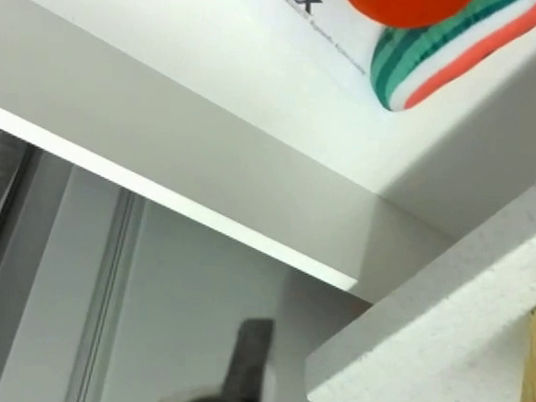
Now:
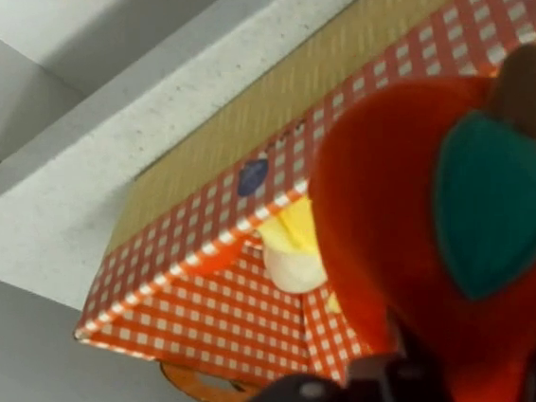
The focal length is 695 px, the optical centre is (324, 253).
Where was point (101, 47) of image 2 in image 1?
[440, 171]
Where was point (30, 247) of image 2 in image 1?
[406, 389]
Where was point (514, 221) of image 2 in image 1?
moved
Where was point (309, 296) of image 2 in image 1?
out of view
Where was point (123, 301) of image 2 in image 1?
out of view
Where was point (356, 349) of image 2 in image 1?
out of view
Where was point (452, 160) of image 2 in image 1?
moved
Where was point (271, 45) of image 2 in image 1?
out of view
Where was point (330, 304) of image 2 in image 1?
out of view
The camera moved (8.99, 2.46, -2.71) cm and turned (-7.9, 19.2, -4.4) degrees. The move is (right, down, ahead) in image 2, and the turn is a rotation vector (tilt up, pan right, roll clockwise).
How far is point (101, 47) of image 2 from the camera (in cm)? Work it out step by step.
Same point in image 1: (440, 171)
Lens distortion: small
With the camera's turn undone = (440, 171) rotated by (7.9, -19.2, 4.4) degrees = (215, 71)
Parallax in x = 215 - 101 = 114 px
Pixels from centre = 215 - 324 = -109 px
Depth = (focal length × move right - pixels from centre × move ahead) / parallax = (695 × 8.99 - (-109) × (-2.71)) / 114 = (6248.05 - 295.39) / 114 = 5952.66 / 114 = 52.2 cm
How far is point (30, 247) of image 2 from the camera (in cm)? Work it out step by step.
Same point in image 1: (406, 389)
Lens distortion: small
With the camera's turn undone = (406, 389) rotated by (7.9, -19.2, 4.4) degrees = (164, 289)
Parallax in x = 164 - 30 = 134 px
Pixels from centre = 164 - 324 = -160 px
Depth = (focal length × move right - pixels from centre × move ahead) / parallax = (695 × 8.99 - (-160) × (-2.71)) / 134 = (6248.05 - 433.6) / 134 = 5814.45 / 134 = 43.4 cm
